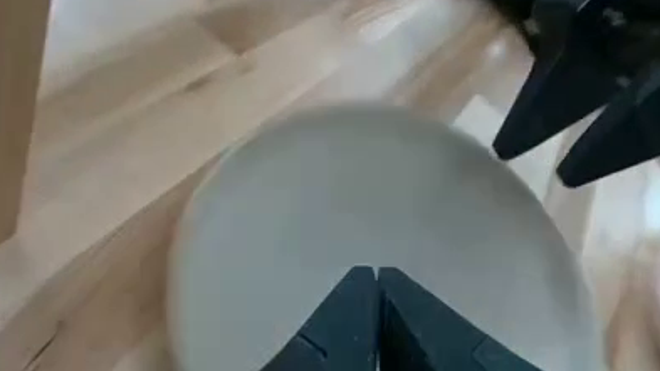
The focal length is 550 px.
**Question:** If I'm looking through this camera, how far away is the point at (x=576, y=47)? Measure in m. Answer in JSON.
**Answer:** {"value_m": 0.250}

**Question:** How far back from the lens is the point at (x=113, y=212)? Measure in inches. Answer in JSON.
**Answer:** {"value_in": 9.5}

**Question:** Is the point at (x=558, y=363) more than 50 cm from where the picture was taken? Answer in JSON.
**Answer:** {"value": false}

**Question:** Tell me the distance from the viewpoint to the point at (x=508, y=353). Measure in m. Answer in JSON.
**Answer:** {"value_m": 0.069}

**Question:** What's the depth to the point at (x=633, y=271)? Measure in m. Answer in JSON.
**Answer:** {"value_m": 0.420}

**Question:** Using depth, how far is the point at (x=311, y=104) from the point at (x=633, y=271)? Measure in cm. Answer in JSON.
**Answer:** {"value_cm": 28.5}

